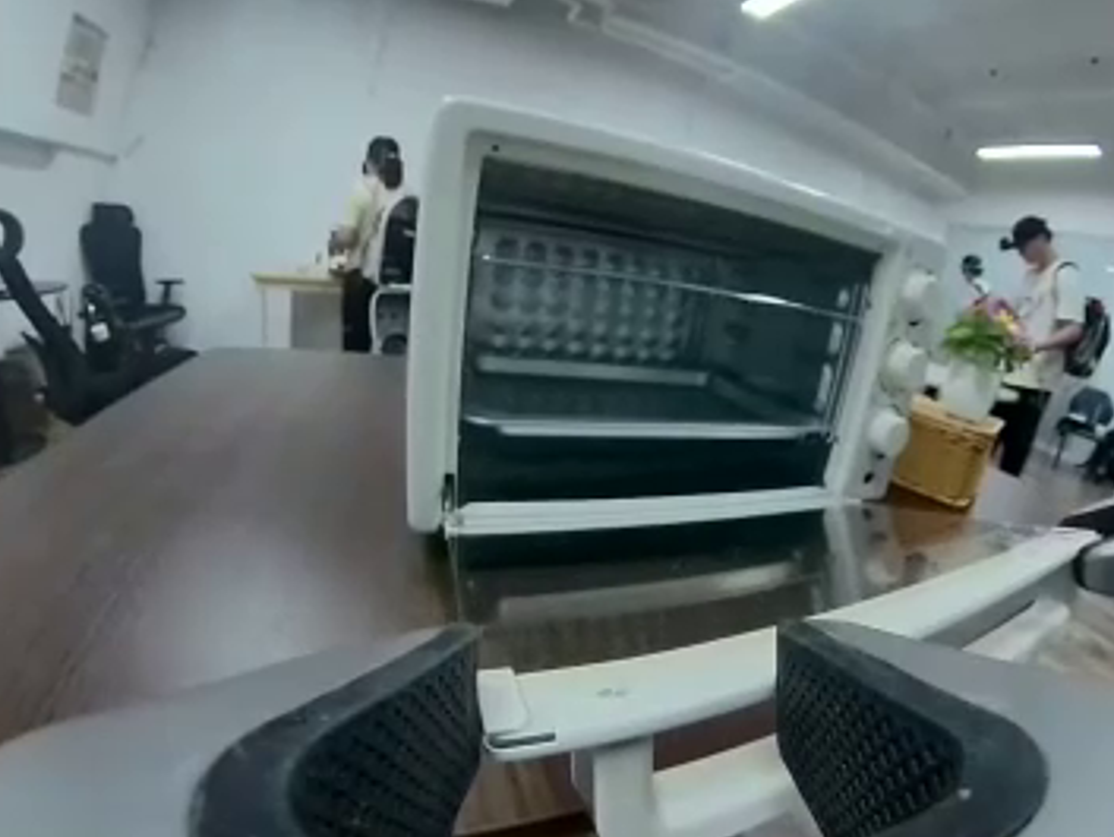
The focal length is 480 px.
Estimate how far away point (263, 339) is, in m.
2.46
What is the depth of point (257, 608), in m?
0.21
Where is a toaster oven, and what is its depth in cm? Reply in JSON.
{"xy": [648, 333], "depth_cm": 56.3}
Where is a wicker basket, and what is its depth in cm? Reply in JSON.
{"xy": [948, 450], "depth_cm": 49.0}
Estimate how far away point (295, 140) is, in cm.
269.2
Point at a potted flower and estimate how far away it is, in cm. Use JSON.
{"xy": [983, 345], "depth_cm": 47.0}
